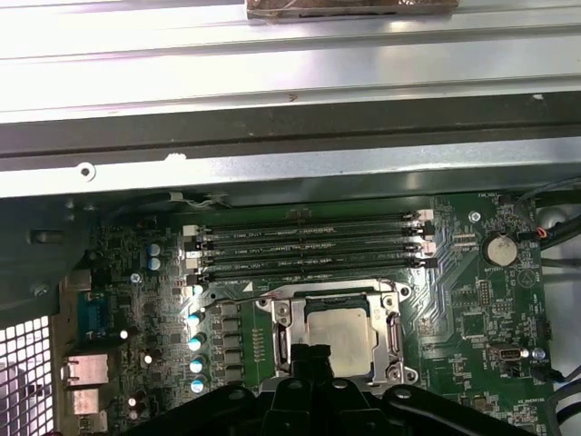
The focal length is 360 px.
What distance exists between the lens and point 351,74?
0.885ft

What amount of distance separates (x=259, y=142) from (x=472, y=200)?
0.660ft

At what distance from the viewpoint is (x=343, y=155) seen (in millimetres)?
91

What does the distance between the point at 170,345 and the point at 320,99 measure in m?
0.203

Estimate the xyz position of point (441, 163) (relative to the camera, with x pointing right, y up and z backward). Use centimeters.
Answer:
(3.9, 1.5, -9.2)

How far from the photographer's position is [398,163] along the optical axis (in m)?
0.092

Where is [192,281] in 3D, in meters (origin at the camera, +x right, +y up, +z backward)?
(-0.058, -0.036, -0.218)

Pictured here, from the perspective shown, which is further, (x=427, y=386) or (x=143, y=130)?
(x=427, y=386)

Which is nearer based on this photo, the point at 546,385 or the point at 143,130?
the point at 143,130

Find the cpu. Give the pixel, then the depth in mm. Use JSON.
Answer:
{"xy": [340, 331], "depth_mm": 228}

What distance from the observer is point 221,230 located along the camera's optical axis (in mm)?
236

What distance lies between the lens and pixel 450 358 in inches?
9.34

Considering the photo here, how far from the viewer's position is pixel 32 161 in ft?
0.295

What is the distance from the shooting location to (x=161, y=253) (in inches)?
9.27

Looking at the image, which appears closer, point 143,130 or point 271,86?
point 143,130

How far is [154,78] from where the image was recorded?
10.42 inches

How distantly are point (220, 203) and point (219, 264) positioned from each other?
4.0cm

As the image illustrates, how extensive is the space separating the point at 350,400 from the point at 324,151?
73mm
